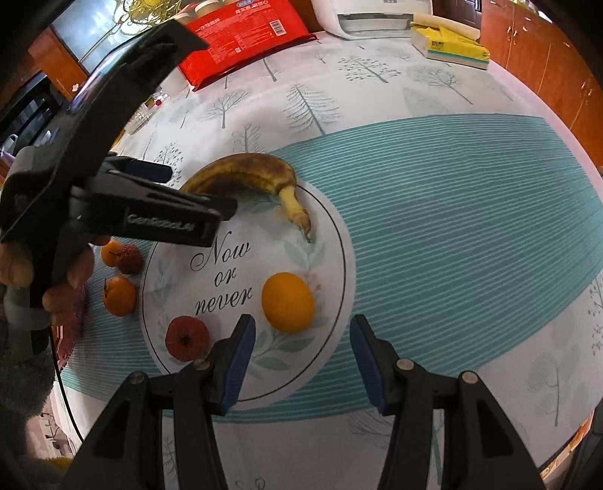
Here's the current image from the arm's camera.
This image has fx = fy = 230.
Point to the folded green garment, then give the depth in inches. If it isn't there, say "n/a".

n/a

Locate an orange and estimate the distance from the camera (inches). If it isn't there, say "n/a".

(287,302), 5 inches

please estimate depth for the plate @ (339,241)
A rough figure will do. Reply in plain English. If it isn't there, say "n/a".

I'd estimate 6 inches.

